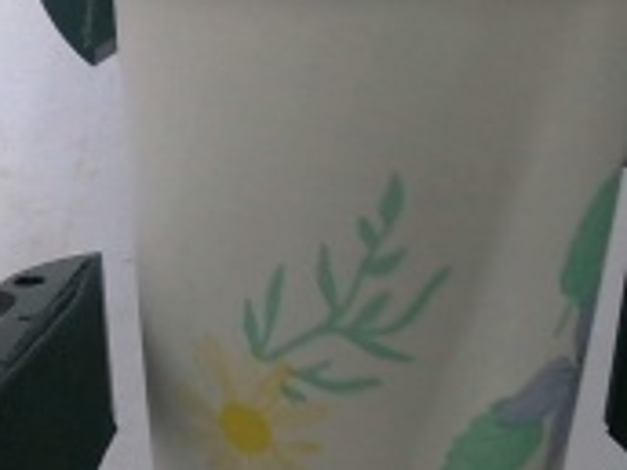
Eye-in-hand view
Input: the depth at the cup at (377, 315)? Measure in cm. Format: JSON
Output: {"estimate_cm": 6.6}
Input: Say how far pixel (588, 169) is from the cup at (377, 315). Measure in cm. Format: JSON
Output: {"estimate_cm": 2.1}
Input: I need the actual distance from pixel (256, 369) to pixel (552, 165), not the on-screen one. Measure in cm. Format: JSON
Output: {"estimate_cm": 3.0}
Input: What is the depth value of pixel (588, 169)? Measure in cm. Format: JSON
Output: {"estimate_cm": 6.7}
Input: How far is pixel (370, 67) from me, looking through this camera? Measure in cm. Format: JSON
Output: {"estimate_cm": 6.0}
